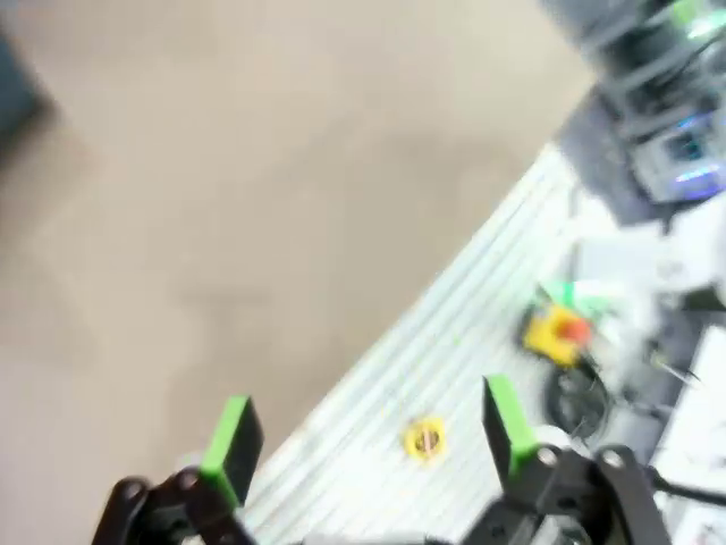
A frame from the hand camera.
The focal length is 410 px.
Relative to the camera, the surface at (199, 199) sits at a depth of 34.0 centimetres.
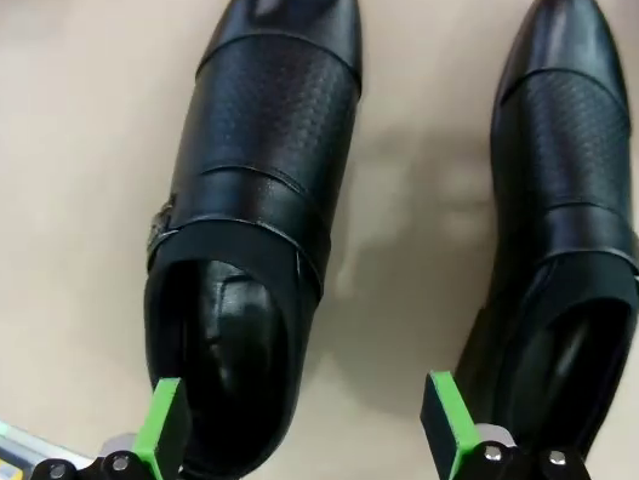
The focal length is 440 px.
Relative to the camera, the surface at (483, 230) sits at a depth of 24.0 centimetres.
